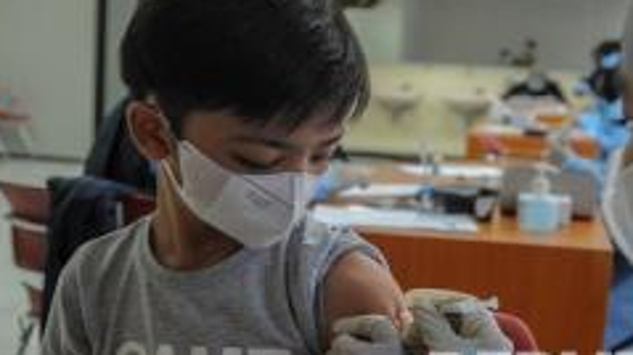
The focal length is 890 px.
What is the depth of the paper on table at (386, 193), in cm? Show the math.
Edges: (339, 192), (420, 192)
Real size: about 27.0 cm
Size in the image = 420 - 339 = 81 px
Depth = focal length * real size / size in the image = 890 * 27.0 / 81 = 296.7 cm
